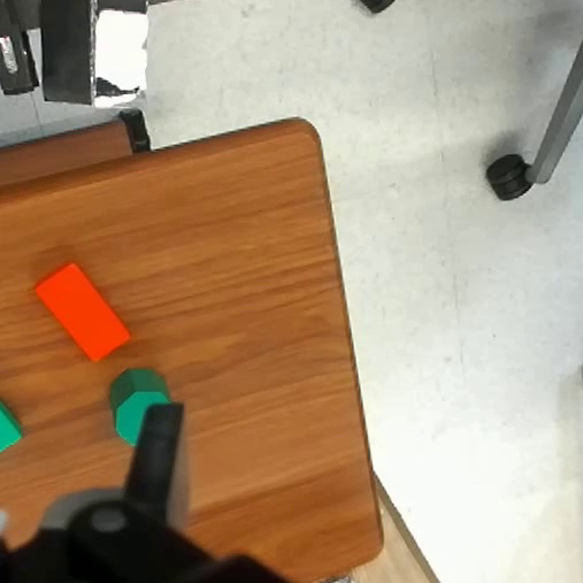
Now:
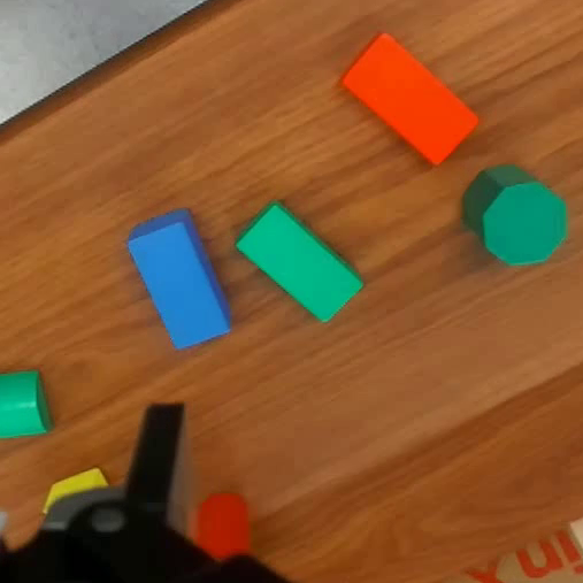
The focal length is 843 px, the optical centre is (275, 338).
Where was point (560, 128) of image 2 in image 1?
[188, 350]
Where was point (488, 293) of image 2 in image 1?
[118, 456]
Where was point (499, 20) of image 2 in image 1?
[157, 271]
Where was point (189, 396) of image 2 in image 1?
out of view
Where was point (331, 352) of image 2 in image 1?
out of view
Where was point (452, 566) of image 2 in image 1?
out of view
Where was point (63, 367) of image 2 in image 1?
out of view
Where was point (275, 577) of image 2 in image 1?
on the gripper
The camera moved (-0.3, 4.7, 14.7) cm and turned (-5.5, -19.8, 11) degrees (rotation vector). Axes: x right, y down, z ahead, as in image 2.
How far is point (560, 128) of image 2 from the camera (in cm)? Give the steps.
Same point in image 1: (188, 350)
Lens distortion: small
Without the rotation = (188, 350) rotated by (5.5, 19.8, -11) degrees = (478, 256)
Shift in y = 256 - 128 = 128 px
Pixels from centre = 256 - 338 = -82 px
Depth = (focal length * move down - pixels from centre * move ahead) / shift = (843 * 4.7 - (-82) * 14.7) / 128 = (3962.1 - (-1205.4)) / 128 = 5167.5 / 128 = 40.4 cm
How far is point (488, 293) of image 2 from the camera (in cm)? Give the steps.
Same point in image 1: (118, 456)
Lens distortion: small
Without the rotation = (118, 456) rotated by (5.5, 19.8, -11) degrees = (428, 373)
Shift in y = 373 - 293 = 80 px
Pixels from centre = 373 - 338 = 35 px
Depth = (focal length * move down - pixels from centre * move ahead) / shift = (843 * 4.7 - 35 * 14.7) / 80 = (3962.1 - 514.5) / 80 = 3447.6 / 80 = 43.1 cm
